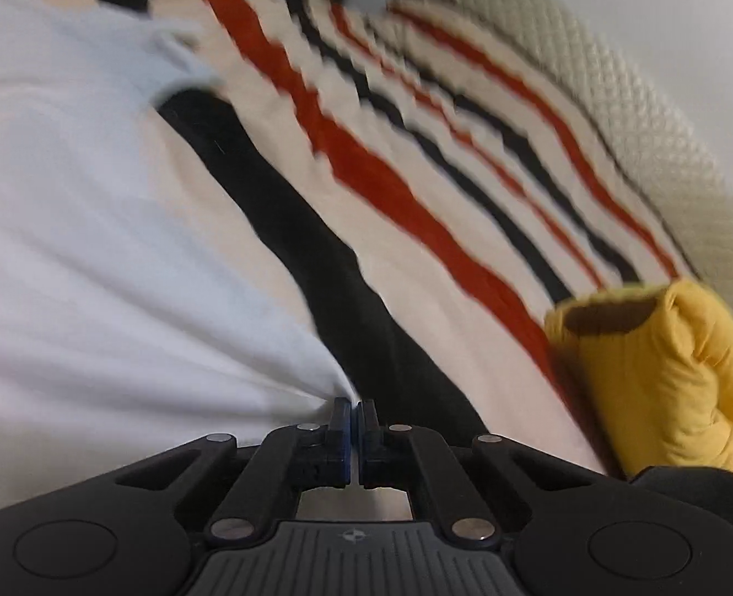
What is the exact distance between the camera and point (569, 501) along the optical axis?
0.063 metres

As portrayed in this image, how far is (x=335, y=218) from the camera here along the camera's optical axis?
33.6 centimetres

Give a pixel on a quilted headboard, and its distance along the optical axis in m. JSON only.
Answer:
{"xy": [626, 120], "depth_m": 1.065}

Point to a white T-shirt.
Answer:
(53, 258)

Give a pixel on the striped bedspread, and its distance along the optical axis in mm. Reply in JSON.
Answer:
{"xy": [406, 159], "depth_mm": 512}

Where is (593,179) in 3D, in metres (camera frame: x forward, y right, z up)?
(0.992, 0.633, 0.332)

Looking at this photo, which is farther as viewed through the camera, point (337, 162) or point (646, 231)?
point (646, 231)

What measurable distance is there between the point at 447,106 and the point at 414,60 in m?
0.243

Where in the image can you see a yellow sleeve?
(682, 368)

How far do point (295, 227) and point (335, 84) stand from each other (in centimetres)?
36.7

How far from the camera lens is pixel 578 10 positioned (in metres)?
0.963

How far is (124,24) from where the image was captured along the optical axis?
355mm

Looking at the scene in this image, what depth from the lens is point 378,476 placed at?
0.331 feet

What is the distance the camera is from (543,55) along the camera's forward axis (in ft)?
3.444

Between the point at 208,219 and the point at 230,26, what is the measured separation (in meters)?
0.422

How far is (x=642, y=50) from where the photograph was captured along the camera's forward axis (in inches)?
36.49

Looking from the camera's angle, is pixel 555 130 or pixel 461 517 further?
pixel 555 130

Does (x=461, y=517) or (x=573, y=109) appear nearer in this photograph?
(x=461, y=517)

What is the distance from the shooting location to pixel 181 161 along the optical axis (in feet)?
0.913

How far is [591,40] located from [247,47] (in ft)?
3.659

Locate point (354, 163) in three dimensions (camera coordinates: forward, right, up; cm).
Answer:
(42.9, -1.3, 14.5)
